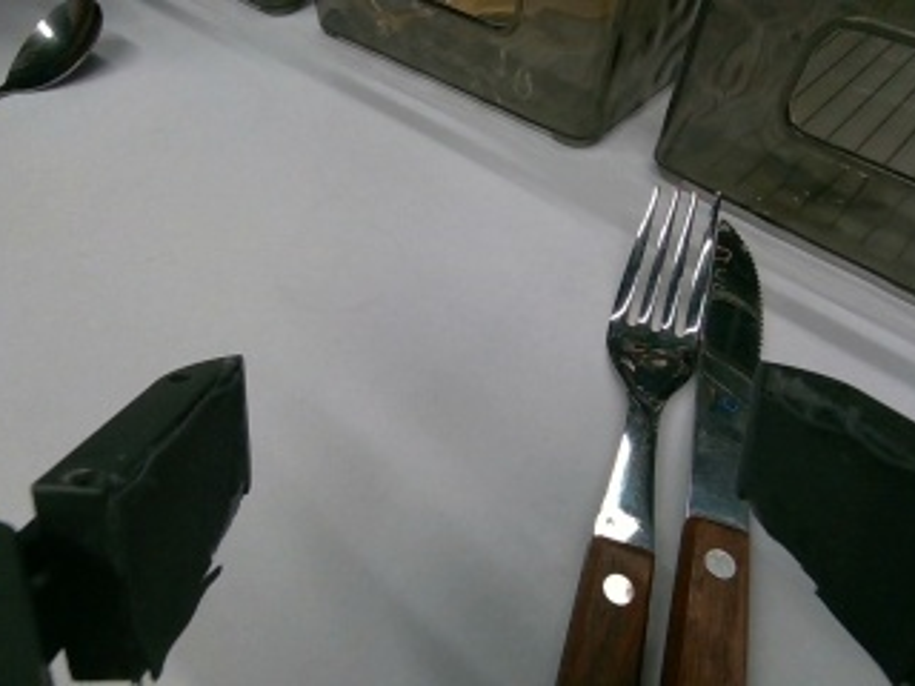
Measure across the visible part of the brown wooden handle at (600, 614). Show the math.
Actual size: about 1.4 cm
Opposite edges: (572, 610), (645, 622)
Apparent size = sqrt((645 - 572)^2 + (622 - 610)^2) = 74 px
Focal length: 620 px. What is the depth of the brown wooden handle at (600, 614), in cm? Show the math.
Distance = focal length * actual size / apparent size = 620 * 1.4 / 74 = 11.7 cm
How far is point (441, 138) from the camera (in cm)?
23.0
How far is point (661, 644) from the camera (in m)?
0.121
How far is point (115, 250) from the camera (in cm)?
19.6
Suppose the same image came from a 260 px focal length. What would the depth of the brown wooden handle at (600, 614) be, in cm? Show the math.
Distance = focal length * actual size / apparent size = 260 * 1.4 / 74 = 4.9 cm
